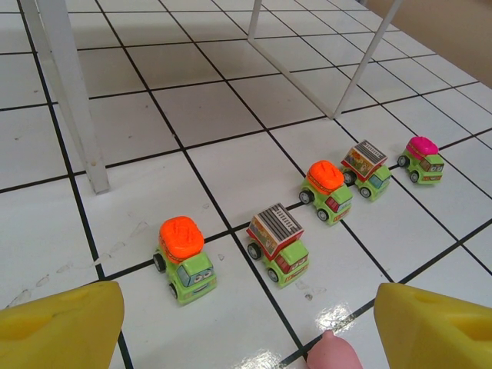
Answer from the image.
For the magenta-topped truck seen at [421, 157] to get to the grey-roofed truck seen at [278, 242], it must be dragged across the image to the left.
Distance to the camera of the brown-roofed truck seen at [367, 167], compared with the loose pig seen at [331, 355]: farther.
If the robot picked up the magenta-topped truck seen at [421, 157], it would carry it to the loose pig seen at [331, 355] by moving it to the left in the frame.
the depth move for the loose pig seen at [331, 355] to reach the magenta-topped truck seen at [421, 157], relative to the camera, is farther
